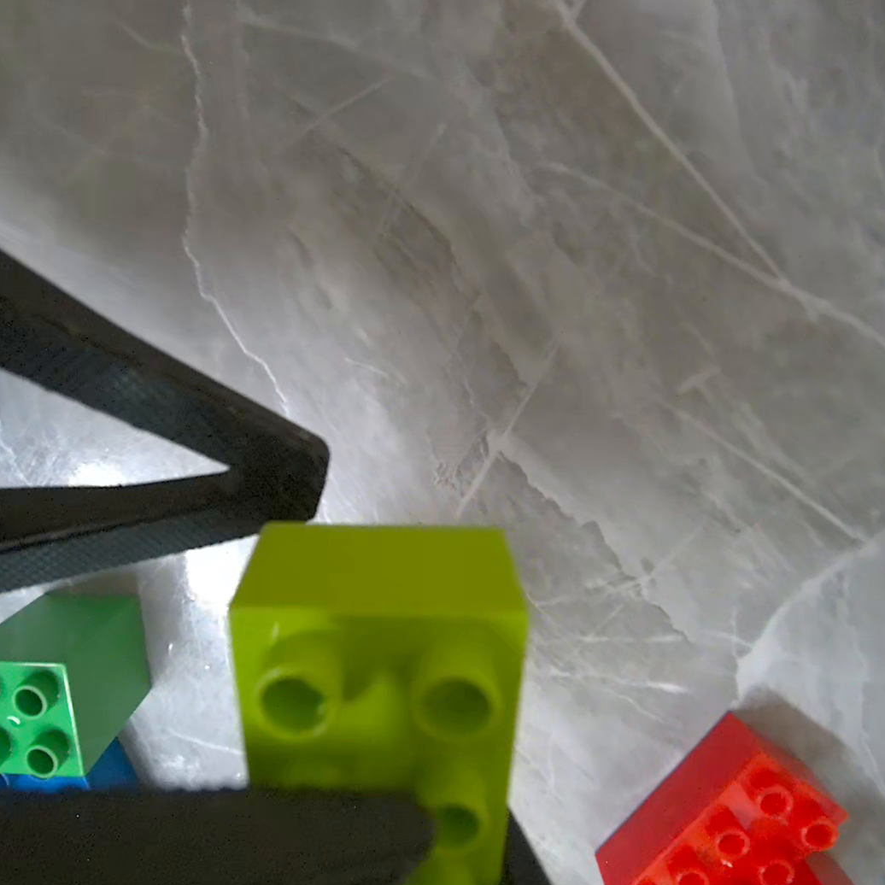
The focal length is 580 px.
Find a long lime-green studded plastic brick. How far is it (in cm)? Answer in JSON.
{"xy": [378, 624], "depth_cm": 6.1}
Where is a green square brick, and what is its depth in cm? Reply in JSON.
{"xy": [49, 676], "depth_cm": 14.6}
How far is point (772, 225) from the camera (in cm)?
14.1
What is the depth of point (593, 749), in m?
0.18
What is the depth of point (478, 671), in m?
0.06
